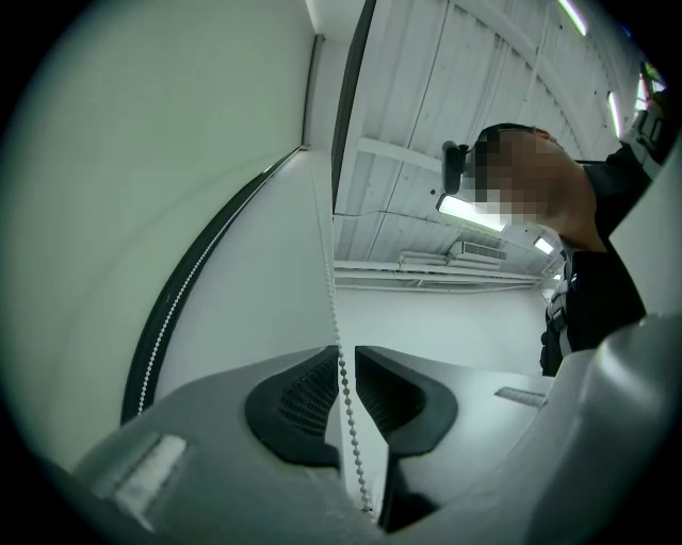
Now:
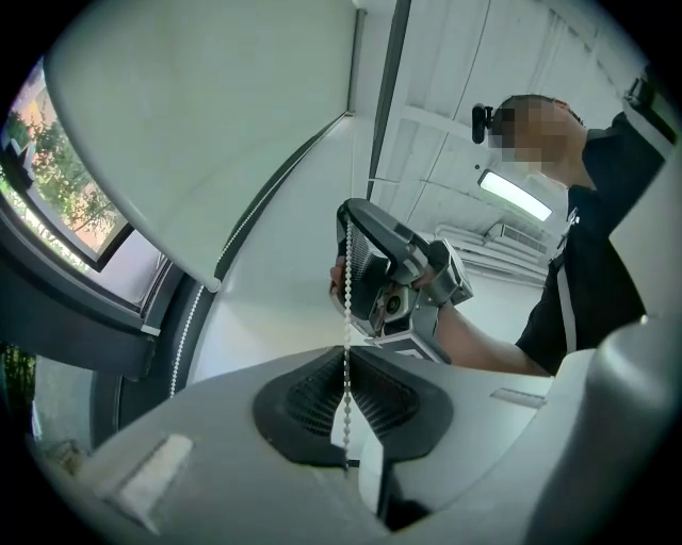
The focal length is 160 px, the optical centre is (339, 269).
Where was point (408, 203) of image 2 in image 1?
[369, 235]
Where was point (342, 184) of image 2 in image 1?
[298, 243]
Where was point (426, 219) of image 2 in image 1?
[389, 249]
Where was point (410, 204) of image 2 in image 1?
[372, 236]
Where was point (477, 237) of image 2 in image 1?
[440, 258]
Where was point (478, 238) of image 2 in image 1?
[441, 259]
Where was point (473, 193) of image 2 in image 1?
[431, 217]
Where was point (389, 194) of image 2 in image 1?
[350, 228]
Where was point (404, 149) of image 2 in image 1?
[361, 182]
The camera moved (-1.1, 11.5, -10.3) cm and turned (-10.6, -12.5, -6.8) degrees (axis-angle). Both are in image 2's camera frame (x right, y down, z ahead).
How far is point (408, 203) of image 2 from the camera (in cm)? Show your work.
Match in image 1: (369, 235)
Lens distortion: small
Corrected for the turn = (369, 235) rotated by (10.6, 12.5, 6.8) degrees = (417, 205)
Shift in x = 417 − 408 = 9 px, too small to triangulate
Estimated depth ≈ 171.5 cm
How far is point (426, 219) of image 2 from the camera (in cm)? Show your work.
Match in image 1: (389, 249)
Lens distortion: too large to triangulate
Estimated depth ≈ 183.1 cm
